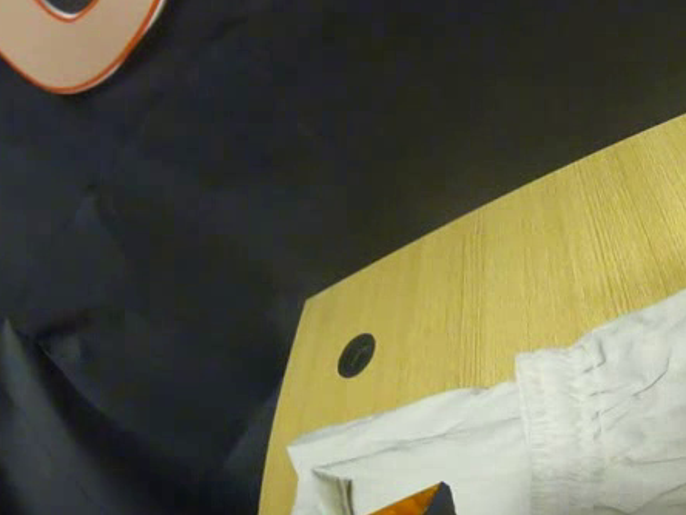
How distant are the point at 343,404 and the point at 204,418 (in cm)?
42.3

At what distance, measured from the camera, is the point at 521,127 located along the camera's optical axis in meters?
0.430

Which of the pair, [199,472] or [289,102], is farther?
[199,472]

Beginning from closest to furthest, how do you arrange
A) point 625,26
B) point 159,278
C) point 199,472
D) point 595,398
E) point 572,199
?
point 595,398
point 625,26
point 572,199
point 159,278
point 199,472

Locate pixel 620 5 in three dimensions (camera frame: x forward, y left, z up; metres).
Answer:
(0.301, -0.191, 0.236)

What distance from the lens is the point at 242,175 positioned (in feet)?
1.677

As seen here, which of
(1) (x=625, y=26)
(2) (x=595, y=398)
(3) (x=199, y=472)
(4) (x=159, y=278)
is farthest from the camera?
(3) (x=199, y=472)

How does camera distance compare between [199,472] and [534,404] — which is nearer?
[534,404]

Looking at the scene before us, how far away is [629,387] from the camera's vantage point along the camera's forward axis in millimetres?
221

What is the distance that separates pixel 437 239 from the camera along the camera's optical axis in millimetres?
563

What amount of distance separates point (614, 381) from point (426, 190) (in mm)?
338

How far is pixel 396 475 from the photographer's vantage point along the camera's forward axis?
0.341m

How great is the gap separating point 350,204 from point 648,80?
336 mm

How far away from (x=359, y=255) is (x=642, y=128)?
0.360 metres

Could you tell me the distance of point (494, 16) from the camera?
33.7 centimetres

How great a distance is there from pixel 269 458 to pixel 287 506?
0.091m

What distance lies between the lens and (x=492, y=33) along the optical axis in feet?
1.149

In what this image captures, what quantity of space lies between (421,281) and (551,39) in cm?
30.8

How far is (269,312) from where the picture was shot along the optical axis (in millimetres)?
669

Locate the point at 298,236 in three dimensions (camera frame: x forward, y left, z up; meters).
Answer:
(0.584, 0.054, 0.027)

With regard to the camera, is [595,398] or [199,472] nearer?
[595,398]

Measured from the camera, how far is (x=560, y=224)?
418 millimetres

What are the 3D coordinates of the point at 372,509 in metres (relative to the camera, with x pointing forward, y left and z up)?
(0.351, -0.004, -0.222)
